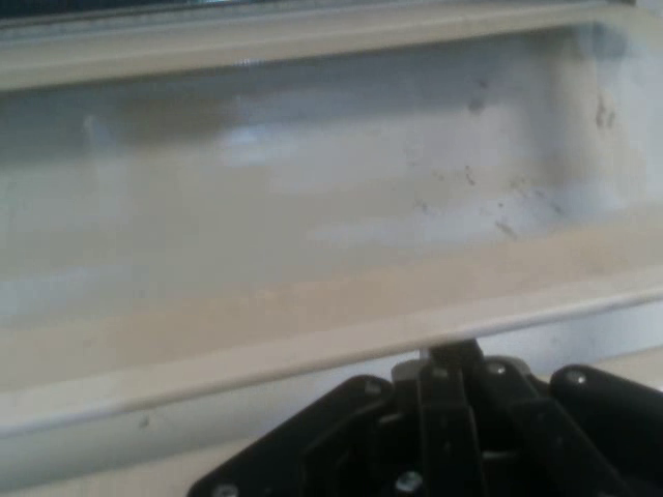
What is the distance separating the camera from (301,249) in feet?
1.038

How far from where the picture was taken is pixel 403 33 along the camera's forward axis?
377mm

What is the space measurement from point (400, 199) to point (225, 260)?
3.83 inches

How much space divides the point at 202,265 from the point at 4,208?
99 mm

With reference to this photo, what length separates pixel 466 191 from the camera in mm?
338

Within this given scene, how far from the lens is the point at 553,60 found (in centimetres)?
38.3

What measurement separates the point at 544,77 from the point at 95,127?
0.258 meters

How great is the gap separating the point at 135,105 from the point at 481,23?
0.211 meters

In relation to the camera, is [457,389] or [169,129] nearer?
[457,389]

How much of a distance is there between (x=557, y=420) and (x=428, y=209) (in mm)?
227

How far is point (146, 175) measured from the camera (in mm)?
323

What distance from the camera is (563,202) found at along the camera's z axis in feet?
1.122

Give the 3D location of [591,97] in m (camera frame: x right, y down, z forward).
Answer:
(0.153, -0.089, 0.374)

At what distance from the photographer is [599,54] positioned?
390 millimetres

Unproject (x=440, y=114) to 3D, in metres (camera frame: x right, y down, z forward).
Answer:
(0.062, -0.076, 0.358)

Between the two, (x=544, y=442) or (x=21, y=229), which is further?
(x=21, y=229)

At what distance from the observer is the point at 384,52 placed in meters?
0.376

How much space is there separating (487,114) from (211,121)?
15.6 cm

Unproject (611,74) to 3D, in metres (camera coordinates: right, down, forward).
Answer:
(0.170, -0.106, 0.385)

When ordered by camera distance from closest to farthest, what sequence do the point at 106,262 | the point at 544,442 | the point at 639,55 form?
the point at 544,442 < the point at 106,262 < the point at 639,55

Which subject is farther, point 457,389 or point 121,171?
point 121,171

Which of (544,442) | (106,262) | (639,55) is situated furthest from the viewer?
(639,55)

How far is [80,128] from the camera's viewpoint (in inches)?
13.10
